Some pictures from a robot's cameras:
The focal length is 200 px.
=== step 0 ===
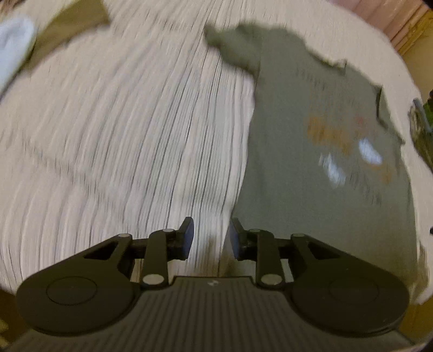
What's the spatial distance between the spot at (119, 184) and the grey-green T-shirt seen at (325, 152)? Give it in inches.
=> 12.1 inches
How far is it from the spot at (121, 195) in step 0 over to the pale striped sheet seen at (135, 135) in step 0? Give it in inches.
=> 3.0 inches
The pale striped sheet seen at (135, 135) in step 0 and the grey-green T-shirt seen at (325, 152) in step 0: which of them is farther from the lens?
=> the grey-green T-shirt
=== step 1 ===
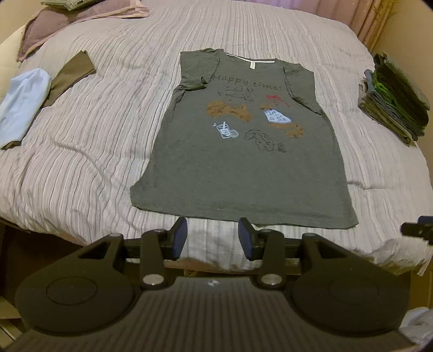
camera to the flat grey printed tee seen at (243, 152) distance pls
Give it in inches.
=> 17.3 inches
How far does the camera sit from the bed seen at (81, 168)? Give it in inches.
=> 15.3 inches
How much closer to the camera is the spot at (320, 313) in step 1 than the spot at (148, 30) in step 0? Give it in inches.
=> 10.2 inches
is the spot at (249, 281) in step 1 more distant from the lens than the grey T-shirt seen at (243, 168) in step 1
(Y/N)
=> N
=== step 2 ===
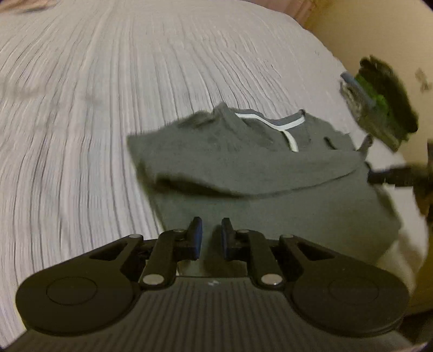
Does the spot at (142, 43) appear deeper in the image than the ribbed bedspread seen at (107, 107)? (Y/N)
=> Y
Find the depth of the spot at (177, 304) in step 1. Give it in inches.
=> 2.0 inches
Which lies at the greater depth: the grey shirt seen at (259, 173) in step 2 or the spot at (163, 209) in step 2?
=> the grey shirt seen at (259, 173) in step 2
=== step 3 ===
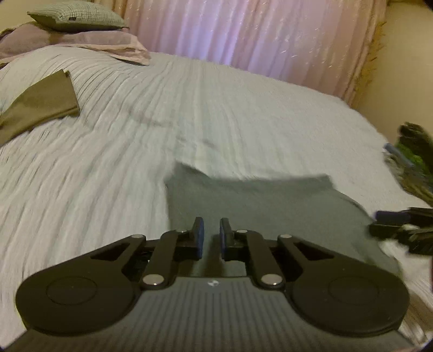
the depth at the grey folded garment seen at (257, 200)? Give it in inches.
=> 8.8 inches
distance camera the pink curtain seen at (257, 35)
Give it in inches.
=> 51.3 inches
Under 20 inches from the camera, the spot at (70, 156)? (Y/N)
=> Y
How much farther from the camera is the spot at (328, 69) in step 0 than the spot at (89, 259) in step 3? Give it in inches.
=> 13.1 inches
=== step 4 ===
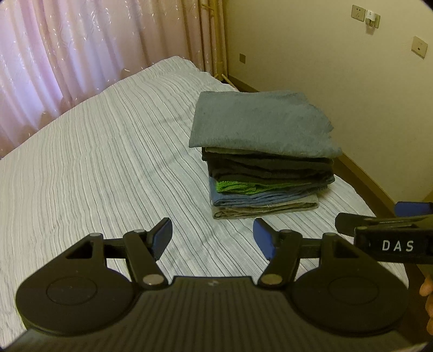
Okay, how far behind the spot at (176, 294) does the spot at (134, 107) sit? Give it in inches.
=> 26.3 inches
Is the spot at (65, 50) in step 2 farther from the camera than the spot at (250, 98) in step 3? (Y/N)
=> N
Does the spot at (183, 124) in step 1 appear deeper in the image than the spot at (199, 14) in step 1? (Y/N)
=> N
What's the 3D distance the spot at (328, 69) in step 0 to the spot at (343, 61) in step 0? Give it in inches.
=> 5.3 inches
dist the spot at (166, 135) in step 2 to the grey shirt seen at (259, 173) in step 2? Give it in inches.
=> 4.6 inches
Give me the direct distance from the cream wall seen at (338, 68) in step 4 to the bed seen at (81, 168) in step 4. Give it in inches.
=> 58.9 inches
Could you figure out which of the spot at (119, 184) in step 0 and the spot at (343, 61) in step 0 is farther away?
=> the spot at (343, 61) in step 0
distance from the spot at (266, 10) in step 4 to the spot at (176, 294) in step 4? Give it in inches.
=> 67.0 inches
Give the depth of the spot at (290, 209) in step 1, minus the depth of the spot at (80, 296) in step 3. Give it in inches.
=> 13.4 inches
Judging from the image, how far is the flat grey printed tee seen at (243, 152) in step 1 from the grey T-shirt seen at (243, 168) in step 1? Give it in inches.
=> 1.6 inches
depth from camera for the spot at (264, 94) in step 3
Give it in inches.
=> 29.2 inches
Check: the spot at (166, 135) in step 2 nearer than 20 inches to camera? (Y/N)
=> Y
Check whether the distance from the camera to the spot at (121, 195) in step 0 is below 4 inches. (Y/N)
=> N
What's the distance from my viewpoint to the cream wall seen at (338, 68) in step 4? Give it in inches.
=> 39.5 inches
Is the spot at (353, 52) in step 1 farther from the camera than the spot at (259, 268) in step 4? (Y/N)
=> Y
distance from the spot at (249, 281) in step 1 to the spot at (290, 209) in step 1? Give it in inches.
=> 13.9 inches
